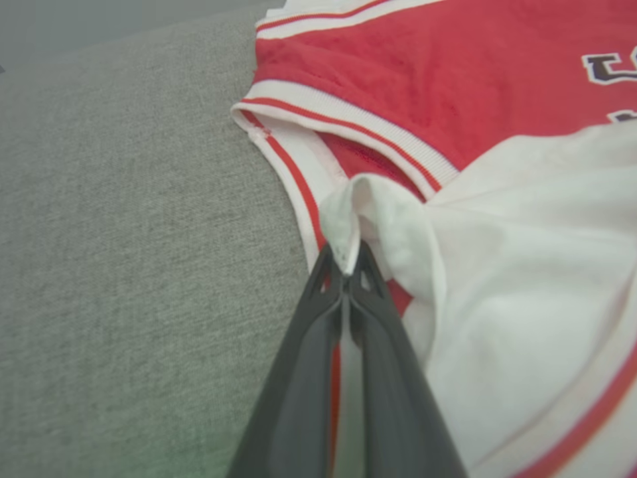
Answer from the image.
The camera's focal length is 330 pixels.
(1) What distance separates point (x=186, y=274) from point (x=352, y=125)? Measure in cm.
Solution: 7.9 cm.
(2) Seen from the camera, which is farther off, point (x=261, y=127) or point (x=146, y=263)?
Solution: Point (x=261, y=127).
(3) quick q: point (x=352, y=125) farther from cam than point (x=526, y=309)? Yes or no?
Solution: Yes.
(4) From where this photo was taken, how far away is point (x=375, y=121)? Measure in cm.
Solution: 12.2 cm.
